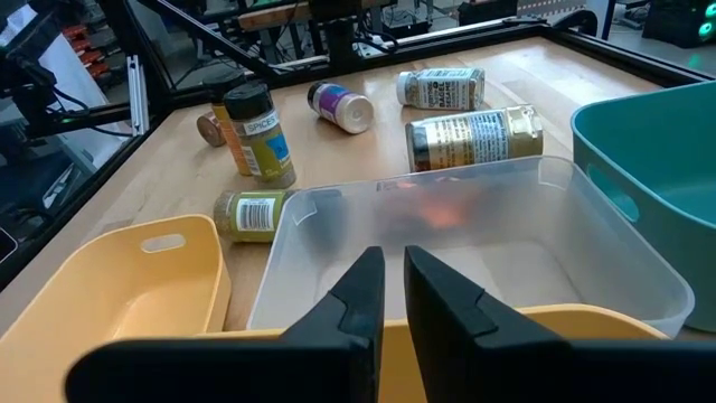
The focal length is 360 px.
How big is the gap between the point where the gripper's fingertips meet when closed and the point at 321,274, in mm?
183

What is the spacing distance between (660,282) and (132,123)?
79.8 centimetres

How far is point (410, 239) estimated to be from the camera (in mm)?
286

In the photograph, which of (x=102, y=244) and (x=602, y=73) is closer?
(x=102, y=244)

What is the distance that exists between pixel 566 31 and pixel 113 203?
0.841 m

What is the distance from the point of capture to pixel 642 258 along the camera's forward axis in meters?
0.163

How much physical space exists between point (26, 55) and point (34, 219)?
1.092 ft

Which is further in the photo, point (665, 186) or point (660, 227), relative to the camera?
point (665, 186)

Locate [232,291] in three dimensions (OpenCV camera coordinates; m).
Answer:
(-0.102, 0.074, 0.300)

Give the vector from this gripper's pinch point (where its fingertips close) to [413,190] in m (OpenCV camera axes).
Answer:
(0.030, -0.026, 0.149)

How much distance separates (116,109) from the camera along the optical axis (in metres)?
0.750

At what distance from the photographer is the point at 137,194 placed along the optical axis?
0.500 meters

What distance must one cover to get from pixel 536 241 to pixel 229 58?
74.6cm

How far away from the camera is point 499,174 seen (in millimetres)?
244

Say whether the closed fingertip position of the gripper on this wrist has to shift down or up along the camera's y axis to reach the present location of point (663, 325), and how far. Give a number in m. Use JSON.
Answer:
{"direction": "down", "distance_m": 0.025}

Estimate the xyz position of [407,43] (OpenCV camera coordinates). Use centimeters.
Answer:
(12.0, -36.7, 83.8)

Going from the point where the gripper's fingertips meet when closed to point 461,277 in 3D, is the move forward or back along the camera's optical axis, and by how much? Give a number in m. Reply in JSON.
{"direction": "back", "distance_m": 0.028}

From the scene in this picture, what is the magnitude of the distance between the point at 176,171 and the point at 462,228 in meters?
0.443

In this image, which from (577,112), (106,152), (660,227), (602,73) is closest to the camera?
(660,227)

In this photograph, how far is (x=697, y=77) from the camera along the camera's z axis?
42.8cm

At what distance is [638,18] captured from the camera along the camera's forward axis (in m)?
3.657

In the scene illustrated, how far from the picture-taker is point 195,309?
289 mm

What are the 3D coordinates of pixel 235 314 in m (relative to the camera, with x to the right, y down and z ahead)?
(-0.093, 0.087, 0.281)

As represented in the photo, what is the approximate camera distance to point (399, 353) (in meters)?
0.134

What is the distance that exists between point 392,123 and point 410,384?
1.438 ft

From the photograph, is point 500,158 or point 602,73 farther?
point 602,73

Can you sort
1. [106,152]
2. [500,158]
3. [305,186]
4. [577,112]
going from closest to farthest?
1. [577,112]
2. [500,158]
3. [305,186]
4. [106,152]
